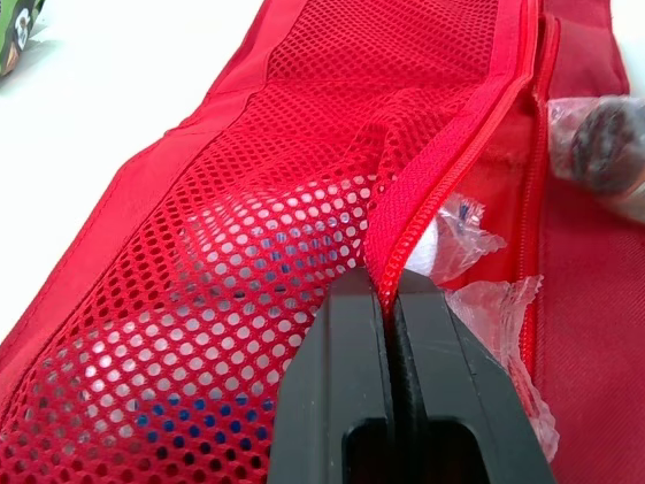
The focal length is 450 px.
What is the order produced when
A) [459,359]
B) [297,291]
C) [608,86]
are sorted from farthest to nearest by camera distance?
[608,86] → [297,291] → [459,359]

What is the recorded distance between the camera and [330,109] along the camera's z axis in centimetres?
15.6

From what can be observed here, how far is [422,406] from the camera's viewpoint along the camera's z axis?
0.189 feet

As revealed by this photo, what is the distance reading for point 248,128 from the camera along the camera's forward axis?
0.501 feet

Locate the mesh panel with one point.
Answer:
[311,190]

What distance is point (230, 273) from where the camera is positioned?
0.327 feet

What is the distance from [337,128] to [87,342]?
0.093 m

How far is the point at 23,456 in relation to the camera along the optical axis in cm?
8.6

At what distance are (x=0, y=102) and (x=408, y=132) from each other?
23.0cm

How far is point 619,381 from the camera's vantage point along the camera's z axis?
11.8cm

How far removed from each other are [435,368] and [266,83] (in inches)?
5.45

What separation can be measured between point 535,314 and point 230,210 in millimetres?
91

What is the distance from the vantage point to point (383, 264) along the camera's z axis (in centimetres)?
9.0

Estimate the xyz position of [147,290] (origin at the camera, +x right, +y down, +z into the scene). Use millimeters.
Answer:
(-40, 11, 104)

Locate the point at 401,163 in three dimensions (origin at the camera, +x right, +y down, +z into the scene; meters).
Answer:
(0.020, -0.019, 0.113)

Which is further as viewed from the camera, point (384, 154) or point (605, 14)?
point (605, 14)

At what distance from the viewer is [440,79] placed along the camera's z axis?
16.0 centimetres

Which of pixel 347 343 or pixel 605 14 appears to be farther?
pixel 605 14
